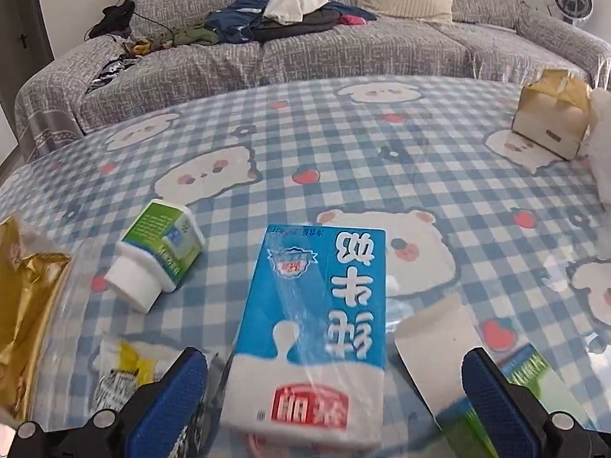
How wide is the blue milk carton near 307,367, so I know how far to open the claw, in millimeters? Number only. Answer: 63
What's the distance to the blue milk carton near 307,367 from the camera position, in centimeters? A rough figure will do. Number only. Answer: 13
